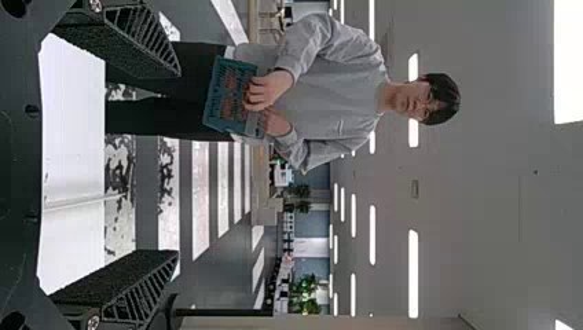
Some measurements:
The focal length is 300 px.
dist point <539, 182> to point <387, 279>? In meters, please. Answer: About 3.953 meters
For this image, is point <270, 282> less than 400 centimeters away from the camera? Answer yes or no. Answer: No
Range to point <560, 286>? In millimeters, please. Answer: About 1784 millimeters
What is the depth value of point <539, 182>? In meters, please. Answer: About 1.938 meters
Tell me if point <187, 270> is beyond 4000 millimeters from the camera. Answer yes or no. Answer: No
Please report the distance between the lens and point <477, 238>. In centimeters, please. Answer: About 261.7 centimeters
